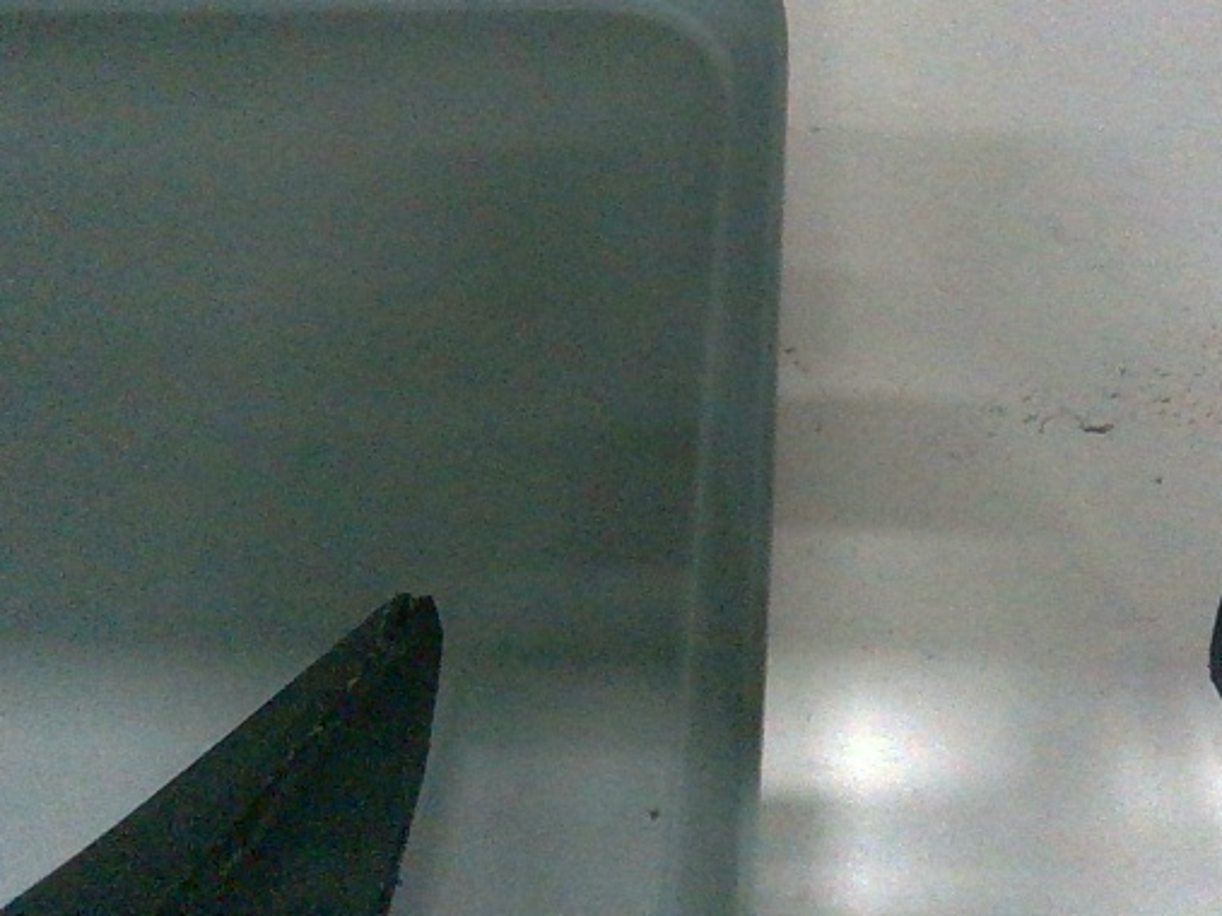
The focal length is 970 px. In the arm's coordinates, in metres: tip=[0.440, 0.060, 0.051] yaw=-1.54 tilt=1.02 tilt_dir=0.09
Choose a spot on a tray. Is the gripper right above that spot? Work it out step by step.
Tray: pixel (336, 288)
Going straight down, the gripper lands at: (826, 655)
Error right in the image: about -0.072 m
Error up in the image: about 0.055 m
Image right, in the arm's axes = (cos(yaw), sin(yaw)) = (cos(-1.54), sin(-1.54)) = (0.031, -1.000)
Image up, in the arm's axes = (-sin(yaw), cos(yaw)) = (1.000, 0.031)
Move = error right * image right + error up * image up = -0.072 * (0.031, -1.000) + 0.055 * (1.000, 0.031) = (0.053, 0.074) m
New position = tip + move = (0.440, 0.060) + (0.053, 0.074) = (0.493, 0.134) m
Length of the move = sqrt(0.053^2 + 0.074^2) = 0.091 m
Lined up (within 0.02 m)? 0.091 >= 0.02, so no
